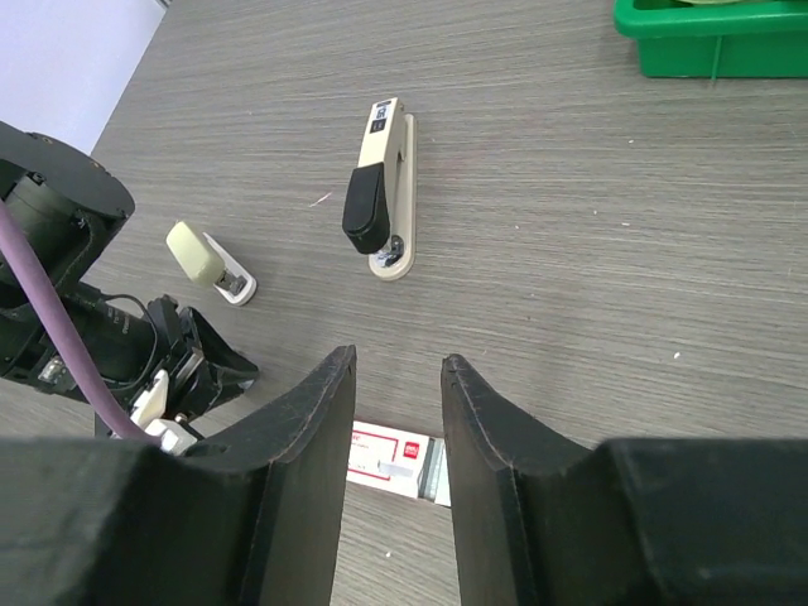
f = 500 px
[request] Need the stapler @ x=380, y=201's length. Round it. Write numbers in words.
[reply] Fifteen centimetres.
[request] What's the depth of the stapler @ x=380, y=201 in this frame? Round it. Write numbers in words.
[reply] Thirty-four centimetres.
